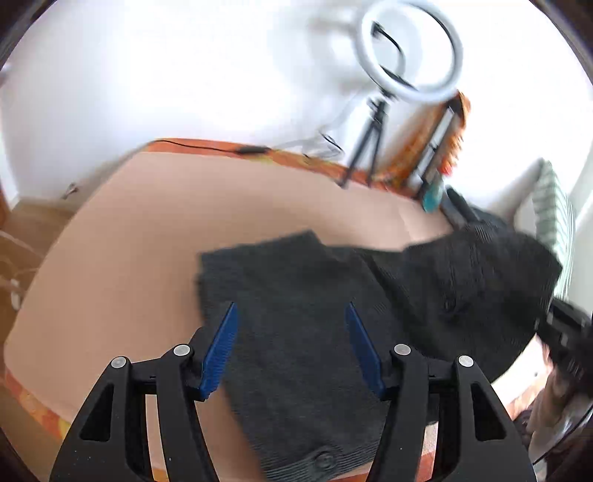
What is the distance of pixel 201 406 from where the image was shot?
0.15m

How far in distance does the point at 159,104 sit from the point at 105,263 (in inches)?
17.53

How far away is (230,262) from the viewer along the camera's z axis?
0.812ft

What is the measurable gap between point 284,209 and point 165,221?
0.618 ft

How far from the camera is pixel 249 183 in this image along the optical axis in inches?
15.73

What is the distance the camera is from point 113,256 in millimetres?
229

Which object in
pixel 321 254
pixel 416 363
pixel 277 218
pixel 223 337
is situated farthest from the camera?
pixel 277 218

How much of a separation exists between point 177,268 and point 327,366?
0.20 metres

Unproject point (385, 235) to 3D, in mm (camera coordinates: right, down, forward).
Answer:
(167, -19, 388)

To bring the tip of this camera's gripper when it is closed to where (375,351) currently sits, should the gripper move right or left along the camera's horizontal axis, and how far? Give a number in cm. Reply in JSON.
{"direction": "right", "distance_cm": 3.2}

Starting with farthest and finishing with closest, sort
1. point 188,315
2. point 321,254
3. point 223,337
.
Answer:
point 321,254
point 188,315
point 223,337

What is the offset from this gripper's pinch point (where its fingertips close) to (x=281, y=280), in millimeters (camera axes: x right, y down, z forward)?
(-12, 3, 119)

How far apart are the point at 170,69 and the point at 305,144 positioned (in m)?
0.40

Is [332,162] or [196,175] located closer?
[196,175]

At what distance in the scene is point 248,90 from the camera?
16.79 inches

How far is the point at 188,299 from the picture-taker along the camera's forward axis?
0.730 ft

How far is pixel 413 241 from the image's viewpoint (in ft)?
1.31

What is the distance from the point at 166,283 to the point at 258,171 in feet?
0.96

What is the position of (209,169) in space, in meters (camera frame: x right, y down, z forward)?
(-0.162, -0.150, 0.409)

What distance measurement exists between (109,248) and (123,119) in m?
0.47

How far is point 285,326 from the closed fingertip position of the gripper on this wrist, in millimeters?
99

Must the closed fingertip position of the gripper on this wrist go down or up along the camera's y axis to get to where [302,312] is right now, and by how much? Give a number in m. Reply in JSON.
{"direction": "down", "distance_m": 0.035}

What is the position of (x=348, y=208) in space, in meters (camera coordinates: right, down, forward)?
(0.105, -0.070, 0.418)

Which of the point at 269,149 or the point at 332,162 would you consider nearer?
the point at 269,149

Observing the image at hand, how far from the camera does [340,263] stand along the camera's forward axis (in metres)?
0.27

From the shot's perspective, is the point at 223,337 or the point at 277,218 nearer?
the point at 223,337

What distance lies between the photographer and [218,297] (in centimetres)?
21.9
